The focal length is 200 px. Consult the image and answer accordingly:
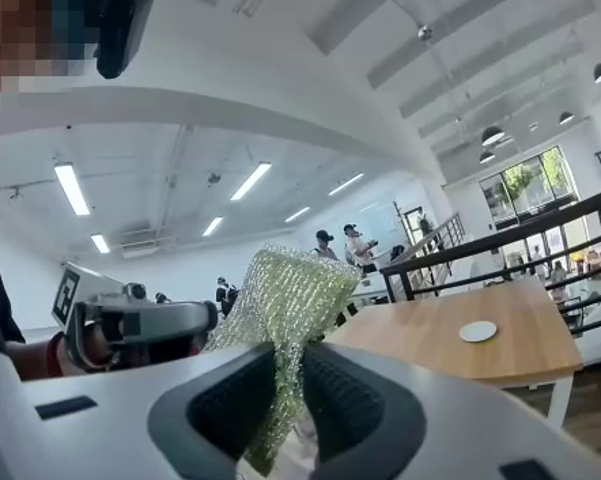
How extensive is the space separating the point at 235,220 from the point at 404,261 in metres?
5.128

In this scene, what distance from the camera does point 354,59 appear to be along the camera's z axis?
87.86 inches

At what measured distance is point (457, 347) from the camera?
0.648 m

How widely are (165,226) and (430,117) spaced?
6824 millimetres

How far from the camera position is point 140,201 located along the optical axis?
119.31 inches

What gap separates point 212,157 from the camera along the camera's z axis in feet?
10.025

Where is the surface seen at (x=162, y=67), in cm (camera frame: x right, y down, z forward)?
(-69.7, -89.7, 72.8)

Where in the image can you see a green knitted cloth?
(284, 306)

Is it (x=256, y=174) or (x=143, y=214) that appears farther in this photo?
(x=143, y=214)

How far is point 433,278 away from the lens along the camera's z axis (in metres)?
2.457

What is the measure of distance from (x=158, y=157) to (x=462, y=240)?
24.510ft

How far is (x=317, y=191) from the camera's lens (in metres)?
5.919

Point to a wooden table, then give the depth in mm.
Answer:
[450, 341], 698 mm

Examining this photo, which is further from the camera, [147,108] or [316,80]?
[316,80]

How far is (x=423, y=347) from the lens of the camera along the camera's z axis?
0.760 m

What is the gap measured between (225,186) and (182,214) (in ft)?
4.308

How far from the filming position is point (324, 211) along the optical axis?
6545mm

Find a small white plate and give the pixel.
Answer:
(477, 331)

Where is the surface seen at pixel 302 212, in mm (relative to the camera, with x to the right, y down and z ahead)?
(69, -873, 6497)

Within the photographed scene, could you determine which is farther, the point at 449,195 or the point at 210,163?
the point at 449,195
